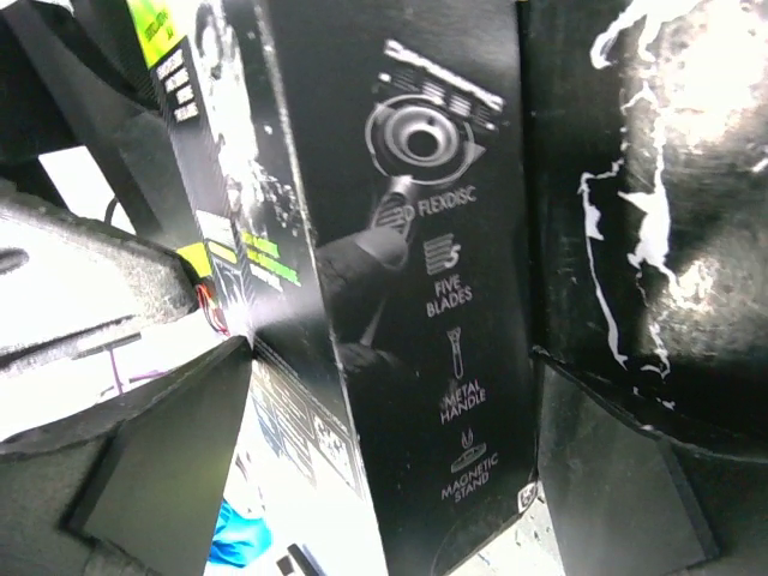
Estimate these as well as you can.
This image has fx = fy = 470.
### How far does the box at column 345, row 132 sit from the gripper fingertips?
A: 39 millimeters B: 83 millimeters
B: 83 millimeters

